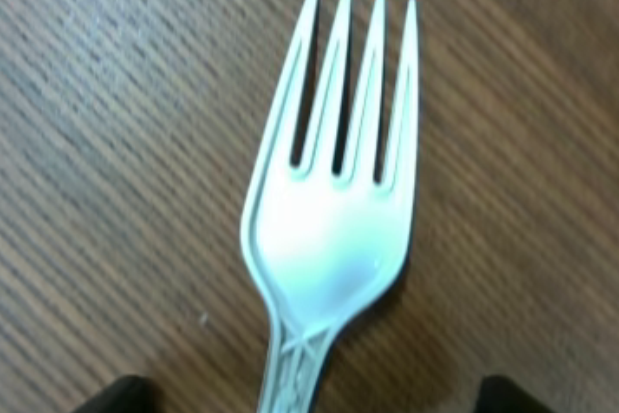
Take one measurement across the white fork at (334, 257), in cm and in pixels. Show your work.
Physical size: about 2.7 cm
Edges: (241, 234), (397, 274)
Size in the image = sqrt((397 - 241)^2 + (274 - 234)^2) = 161 px
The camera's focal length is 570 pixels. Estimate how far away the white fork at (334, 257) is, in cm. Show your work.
Depth = focal length * physical size / size in the image = 570 * 2.7 / 161 = 9.6 cm
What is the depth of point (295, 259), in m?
0.09
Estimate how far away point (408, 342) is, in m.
0.11
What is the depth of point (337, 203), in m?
0.09
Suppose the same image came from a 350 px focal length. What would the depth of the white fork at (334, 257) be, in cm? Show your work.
Depth = focal length * physical size / size in the image = 350 * 2.7 / 161 = 5.9 cm
